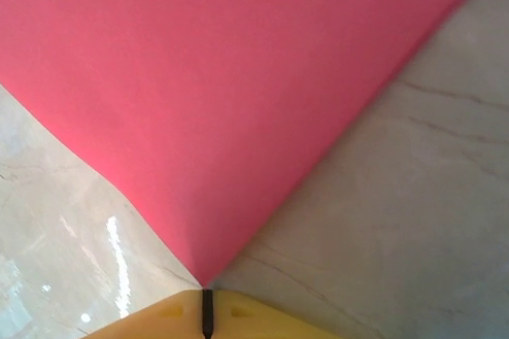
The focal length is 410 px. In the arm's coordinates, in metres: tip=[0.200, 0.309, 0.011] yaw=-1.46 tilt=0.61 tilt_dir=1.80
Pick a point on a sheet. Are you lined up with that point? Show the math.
Sheet: at (207, 66)
Spot straight below the gripper: (215, 305)
Gap right in the picture ≈ -0.001 m
Gap up in the picture ≈ 0.056 m
Picture right, in the arm's axes = (cos(yaw), sin(yaw)) = (cos(-1.46), sin(-1.46)) = (0.111, -0.994)
Picture up, in the arm's axes = (-sin(yaw), cos(yaw)) = (0.994, 0.111)
Move = gap right × picture right + gap up × picture up = -0.001 × (0.111, -0.994) + 0.056 × (0.994, 0.111) = (0.056, 0.007) m
Goal = tip + move = (0.200, 0.309) + (0.056, 0.007) = (0.256, 0.316) m
Distance to move = √(0.056² + 0.007²) = 0.056 m
Lined up (within 0.02 m)? 0.056 ≥ 0.02, so no
